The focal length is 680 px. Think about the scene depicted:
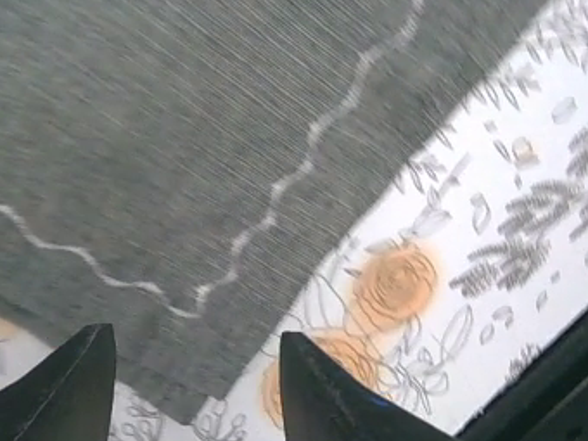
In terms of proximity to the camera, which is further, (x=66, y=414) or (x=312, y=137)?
(x=312, y=137)

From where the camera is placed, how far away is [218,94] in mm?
186

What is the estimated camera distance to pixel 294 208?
203 mm

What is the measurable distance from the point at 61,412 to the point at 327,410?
0.124 feet

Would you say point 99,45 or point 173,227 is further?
point 173,227

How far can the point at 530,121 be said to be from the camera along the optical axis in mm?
218

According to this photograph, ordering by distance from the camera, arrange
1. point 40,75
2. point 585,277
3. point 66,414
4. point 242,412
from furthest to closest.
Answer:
point 585,277 → point 242,412 → point 40,75 → point 66,414

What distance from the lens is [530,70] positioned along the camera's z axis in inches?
8.35

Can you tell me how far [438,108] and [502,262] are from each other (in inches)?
2.29

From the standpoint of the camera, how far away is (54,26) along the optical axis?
0.555ft

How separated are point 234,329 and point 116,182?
59 mm

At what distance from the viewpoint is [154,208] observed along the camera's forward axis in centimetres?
19.1

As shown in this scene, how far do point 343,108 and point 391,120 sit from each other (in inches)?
0.60

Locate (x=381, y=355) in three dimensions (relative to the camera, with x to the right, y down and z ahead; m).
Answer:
(0.028, 0.045, 0.228)

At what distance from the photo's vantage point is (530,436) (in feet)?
0.85

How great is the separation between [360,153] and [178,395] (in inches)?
3.67

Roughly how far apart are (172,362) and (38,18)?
0.11m

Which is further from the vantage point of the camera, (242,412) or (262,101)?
(242,412)

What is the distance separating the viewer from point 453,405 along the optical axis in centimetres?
24.3

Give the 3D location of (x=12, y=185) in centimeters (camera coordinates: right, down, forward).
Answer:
(-7.7, -1.0, 17.8)

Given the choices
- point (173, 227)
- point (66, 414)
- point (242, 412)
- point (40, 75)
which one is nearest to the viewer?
point (66, 414)

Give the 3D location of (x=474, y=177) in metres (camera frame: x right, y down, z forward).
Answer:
(0.054, -0.013, 0.218)

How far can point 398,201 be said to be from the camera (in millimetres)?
213
